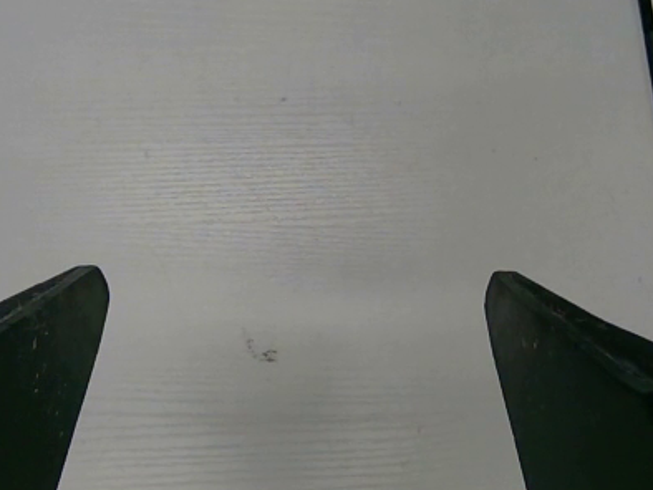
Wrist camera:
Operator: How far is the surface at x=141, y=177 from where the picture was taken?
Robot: ~32 centimetres.
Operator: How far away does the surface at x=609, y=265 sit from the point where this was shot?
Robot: ~34 centimetres.
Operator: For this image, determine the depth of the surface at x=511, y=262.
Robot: ~33 centimetres.
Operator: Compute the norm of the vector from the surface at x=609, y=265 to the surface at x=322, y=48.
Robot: ~19 centimetres.
